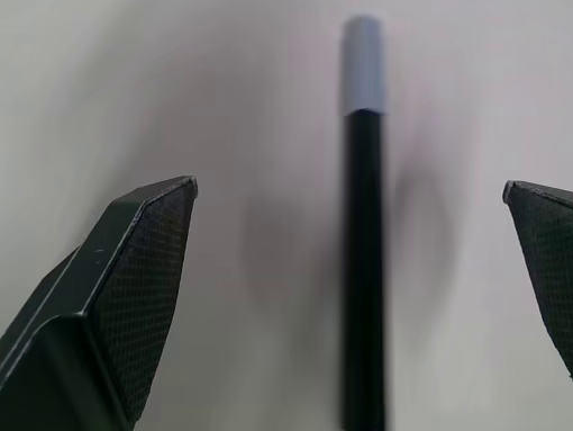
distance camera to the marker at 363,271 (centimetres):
12.1
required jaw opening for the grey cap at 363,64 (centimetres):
1.5
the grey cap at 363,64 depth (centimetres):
15.1
